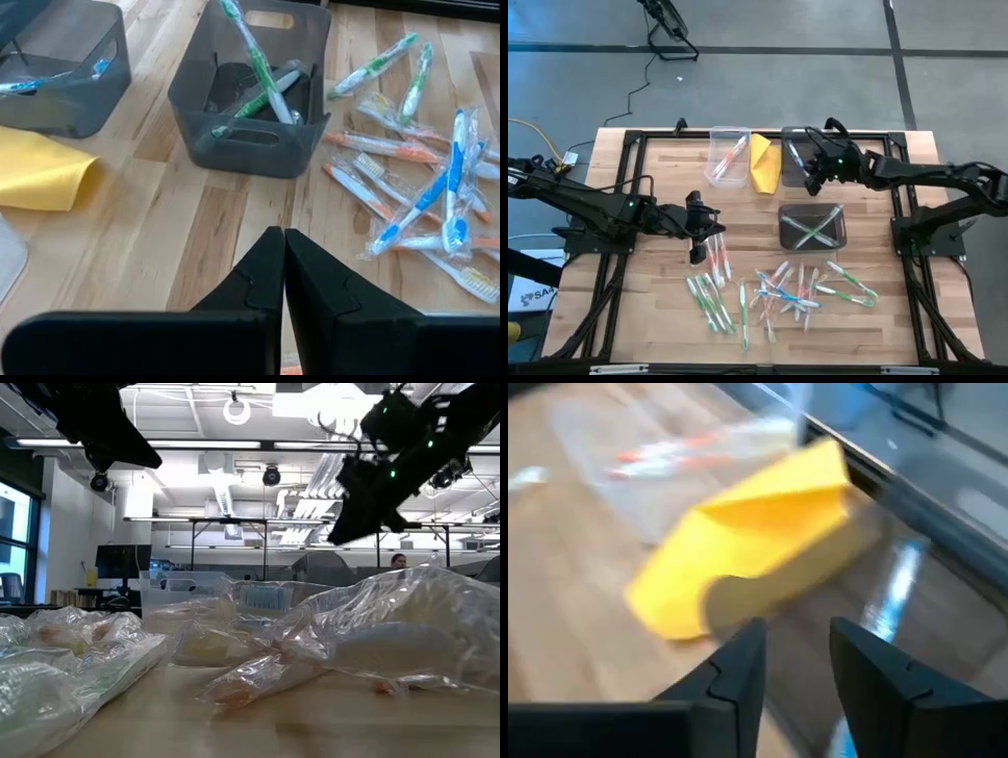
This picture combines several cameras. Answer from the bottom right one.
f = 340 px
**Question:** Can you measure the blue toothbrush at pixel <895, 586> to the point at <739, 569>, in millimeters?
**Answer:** Straight line: 121 mm.

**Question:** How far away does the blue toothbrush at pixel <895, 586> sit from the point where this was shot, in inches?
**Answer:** Estimated at 9.6 in.

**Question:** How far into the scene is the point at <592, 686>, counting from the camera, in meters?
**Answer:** 0.243 m.

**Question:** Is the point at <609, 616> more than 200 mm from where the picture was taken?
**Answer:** Yep

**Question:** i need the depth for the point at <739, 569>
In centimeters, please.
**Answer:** 27.6 cm.

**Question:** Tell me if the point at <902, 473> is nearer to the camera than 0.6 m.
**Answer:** Yep

